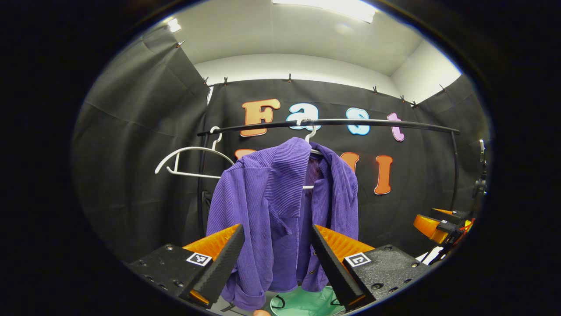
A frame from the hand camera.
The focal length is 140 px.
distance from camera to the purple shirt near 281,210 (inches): 9.9
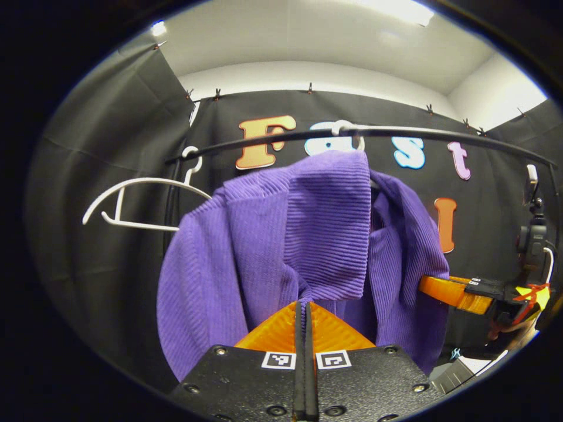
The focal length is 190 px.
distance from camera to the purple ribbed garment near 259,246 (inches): 5.4
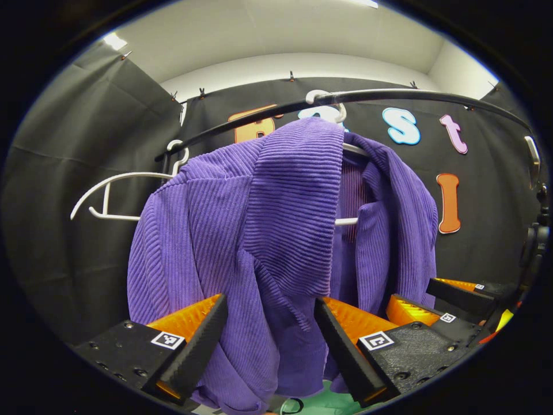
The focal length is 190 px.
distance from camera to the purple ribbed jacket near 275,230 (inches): 5.2
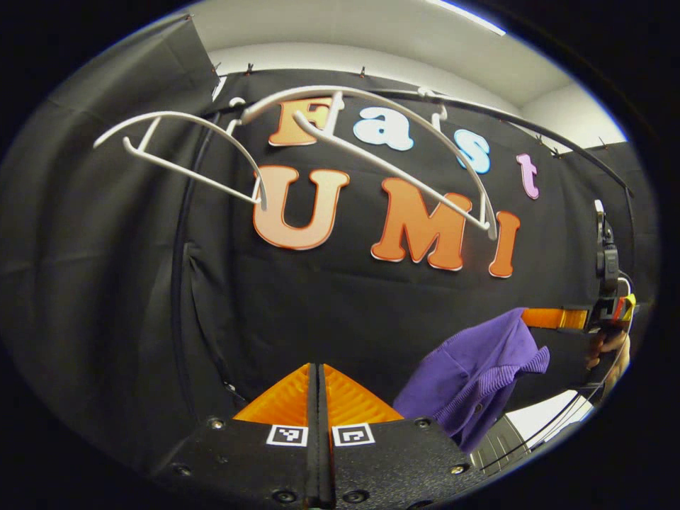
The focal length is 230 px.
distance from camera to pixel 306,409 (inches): 3.1
